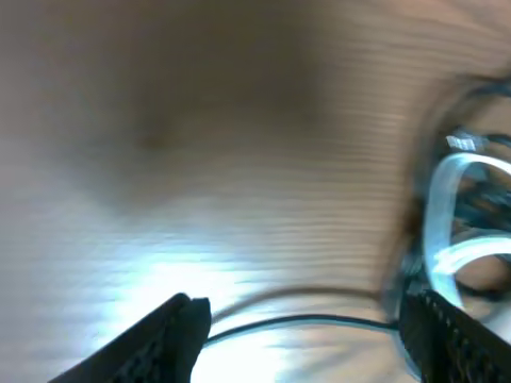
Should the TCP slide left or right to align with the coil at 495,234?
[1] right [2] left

1

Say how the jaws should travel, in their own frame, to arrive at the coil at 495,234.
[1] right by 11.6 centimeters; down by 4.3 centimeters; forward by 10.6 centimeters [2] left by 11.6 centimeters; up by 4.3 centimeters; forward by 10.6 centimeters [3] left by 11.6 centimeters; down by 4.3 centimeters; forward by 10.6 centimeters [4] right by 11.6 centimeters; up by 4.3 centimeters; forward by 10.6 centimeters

1

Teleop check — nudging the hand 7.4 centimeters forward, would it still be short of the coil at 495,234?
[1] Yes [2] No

1

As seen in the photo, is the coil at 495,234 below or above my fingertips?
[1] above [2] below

1

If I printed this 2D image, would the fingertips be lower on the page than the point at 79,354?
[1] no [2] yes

1

